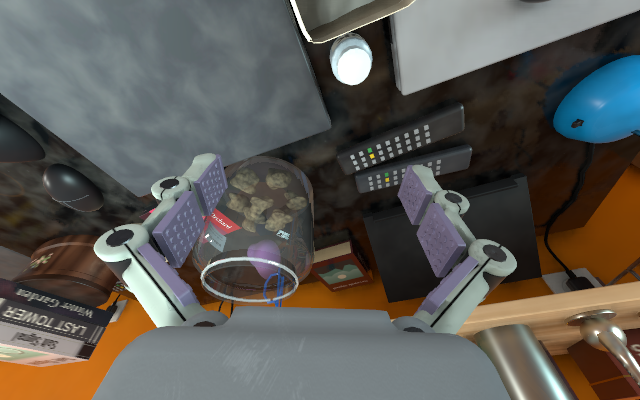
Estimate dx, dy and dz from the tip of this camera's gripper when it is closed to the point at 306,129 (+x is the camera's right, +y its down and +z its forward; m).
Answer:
(-0.015, -0.082, 0.177)

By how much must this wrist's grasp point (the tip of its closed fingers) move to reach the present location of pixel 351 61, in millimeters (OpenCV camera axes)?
(36, -129, 101)

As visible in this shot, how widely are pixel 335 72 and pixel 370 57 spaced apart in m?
0.040

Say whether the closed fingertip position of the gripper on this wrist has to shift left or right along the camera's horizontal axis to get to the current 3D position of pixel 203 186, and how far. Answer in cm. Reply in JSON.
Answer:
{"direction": "left", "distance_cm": 5.3}

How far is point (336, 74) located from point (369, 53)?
0.040 m

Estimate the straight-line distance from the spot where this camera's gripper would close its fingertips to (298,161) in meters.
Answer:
0.255

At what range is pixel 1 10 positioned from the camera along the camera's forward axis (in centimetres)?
21.8

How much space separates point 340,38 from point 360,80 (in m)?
0.052

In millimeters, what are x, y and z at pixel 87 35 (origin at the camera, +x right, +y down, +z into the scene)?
(-236, -167, 234)

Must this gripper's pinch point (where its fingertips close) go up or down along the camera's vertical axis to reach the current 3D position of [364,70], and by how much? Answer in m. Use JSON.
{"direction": "up", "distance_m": 0.123}

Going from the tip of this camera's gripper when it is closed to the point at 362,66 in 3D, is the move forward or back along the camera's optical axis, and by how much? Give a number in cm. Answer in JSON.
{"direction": "forward", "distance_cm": 10.4}

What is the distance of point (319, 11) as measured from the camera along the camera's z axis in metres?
0.190

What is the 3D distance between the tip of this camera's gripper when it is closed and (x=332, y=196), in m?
0.310

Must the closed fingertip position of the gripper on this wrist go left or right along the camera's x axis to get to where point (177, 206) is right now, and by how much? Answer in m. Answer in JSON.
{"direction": "left", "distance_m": 0.055}

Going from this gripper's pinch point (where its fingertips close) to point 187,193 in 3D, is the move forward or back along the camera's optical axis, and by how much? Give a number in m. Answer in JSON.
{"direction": "back", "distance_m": 0.038}

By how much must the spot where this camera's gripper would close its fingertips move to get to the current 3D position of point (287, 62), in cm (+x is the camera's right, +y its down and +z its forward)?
(-3.3, -13.9, 11.9)

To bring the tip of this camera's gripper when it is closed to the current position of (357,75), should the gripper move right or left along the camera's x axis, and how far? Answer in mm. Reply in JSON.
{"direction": "right", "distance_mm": 44}

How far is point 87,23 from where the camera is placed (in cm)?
22.7

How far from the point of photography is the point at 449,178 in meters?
0.426

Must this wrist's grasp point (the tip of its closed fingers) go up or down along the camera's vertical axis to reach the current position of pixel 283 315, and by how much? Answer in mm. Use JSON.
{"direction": "down", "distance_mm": 42}
